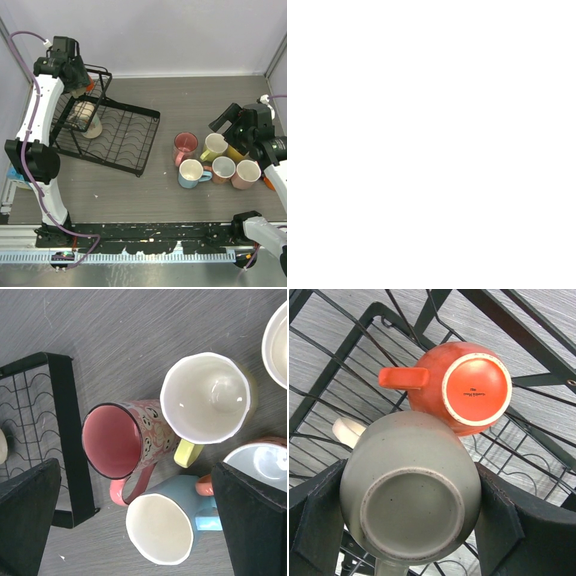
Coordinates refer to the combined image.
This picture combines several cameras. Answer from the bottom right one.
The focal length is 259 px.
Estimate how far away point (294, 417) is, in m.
0.348
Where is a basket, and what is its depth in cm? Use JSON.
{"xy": [542, 354], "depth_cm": 14.7}
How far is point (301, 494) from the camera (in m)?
0.092
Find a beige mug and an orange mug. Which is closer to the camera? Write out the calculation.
Beige mug: at (410, 490), depth ≈ 9.6 cm
Orange mug: at (458, 384), depth ≈ 13.6 cm
Compare the depths: 9.6 < 13.6
Closer: beige mug
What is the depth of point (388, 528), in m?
0.100
